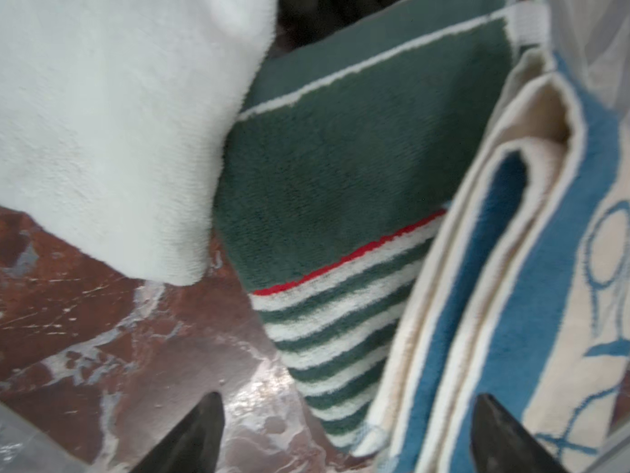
Input: Relative to the white towel at (x=91, y=60), is the camera's pointing error a rightward one?
[A] yes
[B] no
Output: A
Input: If a hand at the photo's centre reaches for the white towel at (x=91, y=60), does it go left or right?
[A] left
[B] right
Output: A
